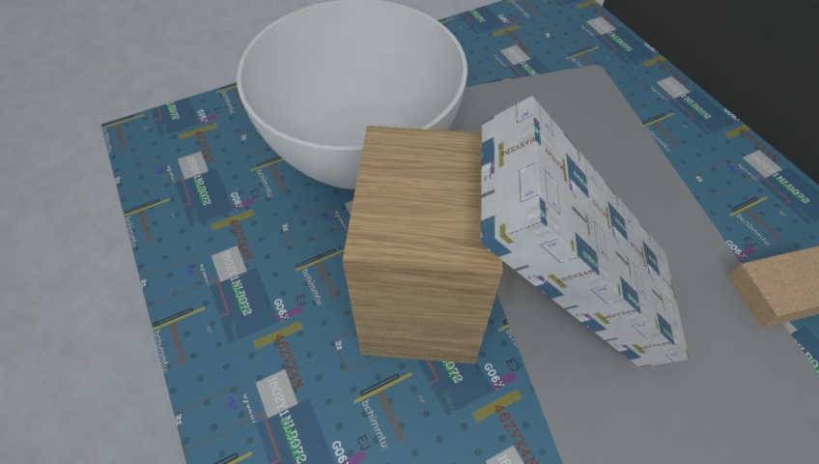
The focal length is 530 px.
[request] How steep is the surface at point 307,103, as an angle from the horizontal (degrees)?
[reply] 57°
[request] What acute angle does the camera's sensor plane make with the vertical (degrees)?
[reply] 56°
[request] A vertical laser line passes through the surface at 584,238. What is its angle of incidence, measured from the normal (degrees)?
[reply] 48°
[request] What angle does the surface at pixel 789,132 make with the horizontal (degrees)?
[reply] 90°
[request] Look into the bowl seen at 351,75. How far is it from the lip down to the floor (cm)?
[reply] 12 centimeters
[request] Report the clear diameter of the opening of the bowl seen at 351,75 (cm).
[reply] 23 centimeters
